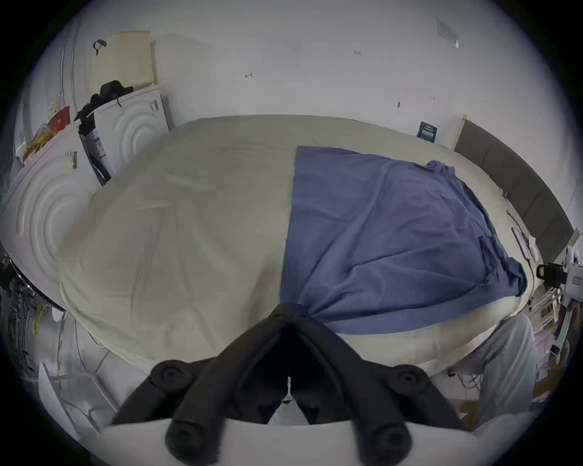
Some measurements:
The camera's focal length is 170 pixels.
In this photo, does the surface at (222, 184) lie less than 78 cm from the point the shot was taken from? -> Yes.
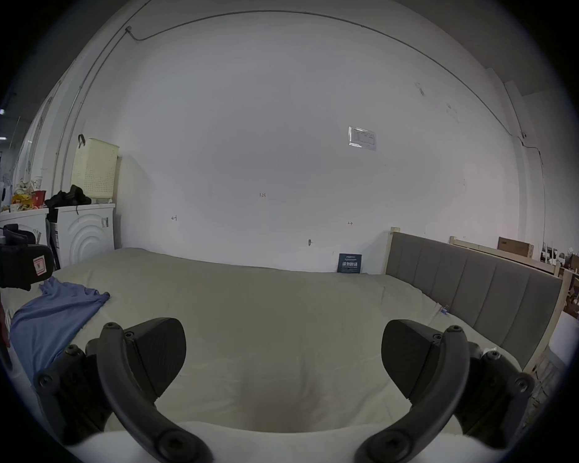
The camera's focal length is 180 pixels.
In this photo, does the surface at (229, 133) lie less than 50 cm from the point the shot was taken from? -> No.
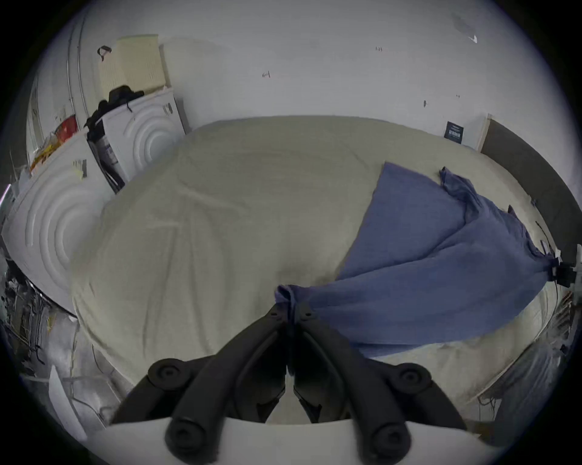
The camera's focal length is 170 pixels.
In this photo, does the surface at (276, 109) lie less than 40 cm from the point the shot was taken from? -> No.
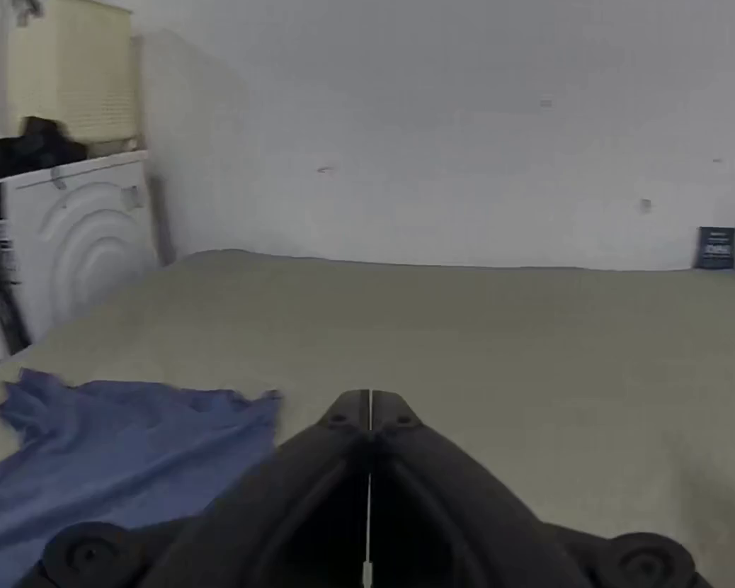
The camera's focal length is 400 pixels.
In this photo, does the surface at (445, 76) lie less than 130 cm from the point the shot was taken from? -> Yes.
